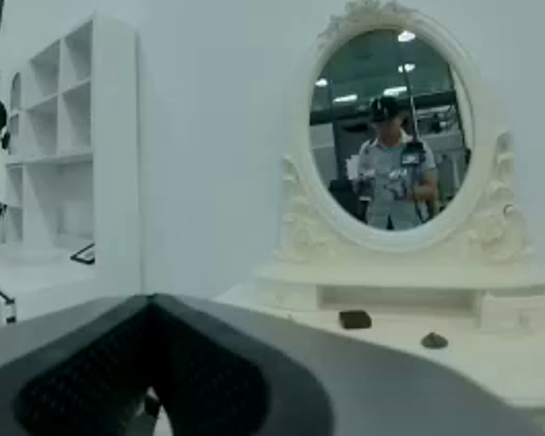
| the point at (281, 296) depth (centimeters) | 87.5 |
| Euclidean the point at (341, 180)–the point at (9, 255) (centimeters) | 151.6 |
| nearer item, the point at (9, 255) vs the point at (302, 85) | point at (302, 85) |
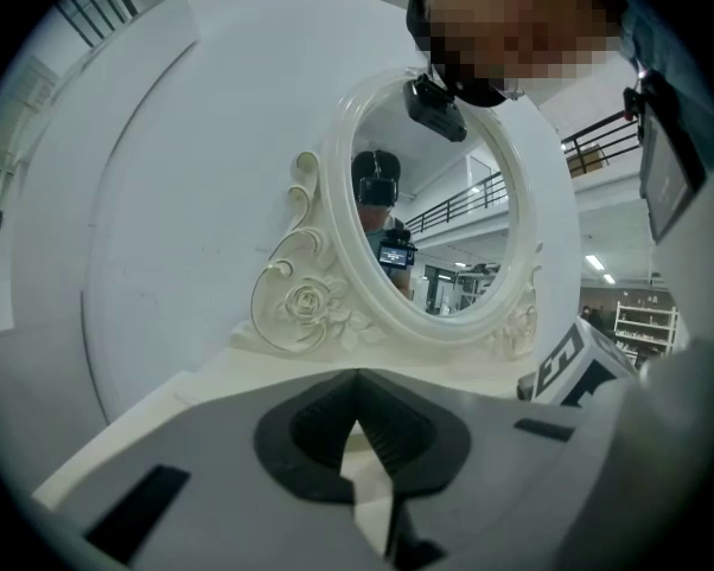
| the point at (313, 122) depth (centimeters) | 28.2 |
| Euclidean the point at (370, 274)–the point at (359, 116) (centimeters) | 29.4 |
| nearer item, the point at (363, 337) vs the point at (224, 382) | point at (224, 382) |
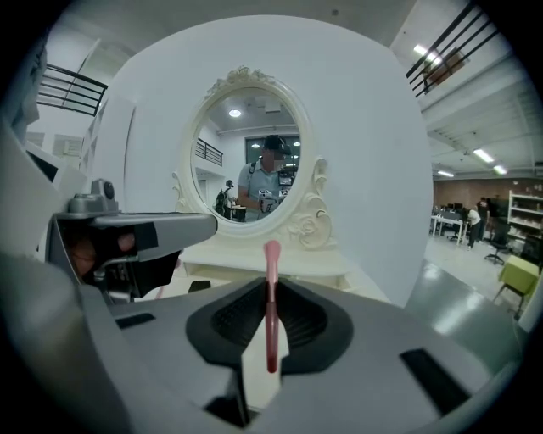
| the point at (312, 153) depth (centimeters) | 37.8 |
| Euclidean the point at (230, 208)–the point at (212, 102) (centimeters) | 46.7 |
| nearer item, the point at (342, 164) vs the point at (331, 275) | point at (331, 275) |
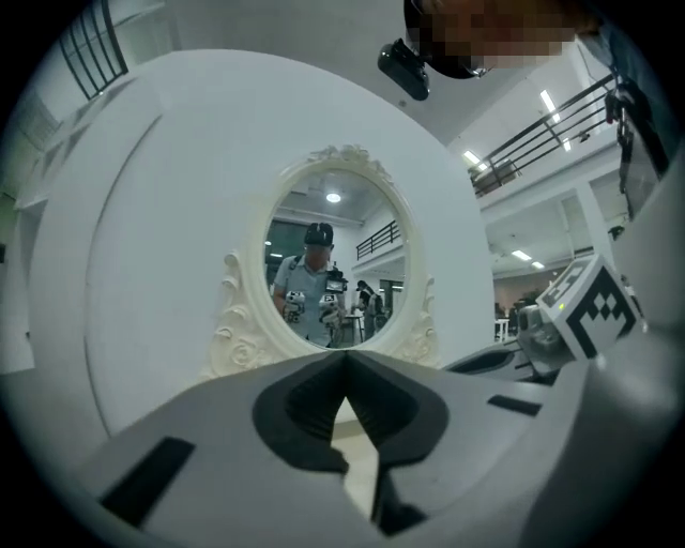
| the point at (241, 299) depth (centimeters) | 33.0 |
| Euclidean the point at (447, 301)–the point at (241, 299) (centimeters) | 64.6 |
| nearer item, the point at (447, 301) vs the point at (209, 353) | point at (209, 353) |
